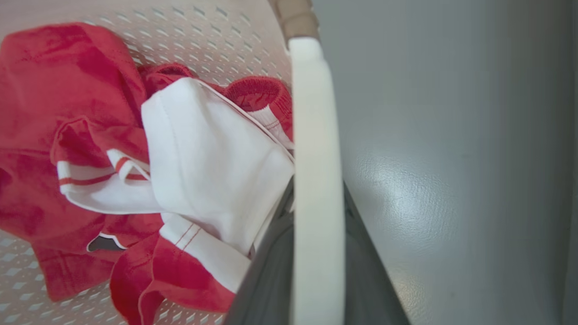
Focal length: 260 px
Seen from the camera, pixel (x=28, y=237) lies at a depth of 17.1 centimeters.
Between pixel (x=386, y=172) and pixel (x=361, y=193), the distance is 2.7 centimeters.
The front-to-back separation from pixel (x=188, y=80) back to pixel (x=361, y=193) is 5.6 centimeters.
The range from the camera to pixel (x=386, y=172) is 20.1 centimeters.
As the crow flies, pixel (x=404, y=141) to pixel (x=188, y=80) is 15.9 centimeters.
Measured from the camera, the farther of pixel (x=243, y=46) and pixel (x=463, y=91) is pixel (x=463, y=91).
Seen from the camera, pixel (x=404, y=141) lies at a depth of 19.9 centimeters.
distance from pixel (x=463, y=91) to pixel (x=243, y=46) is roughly 16.7 centimeters
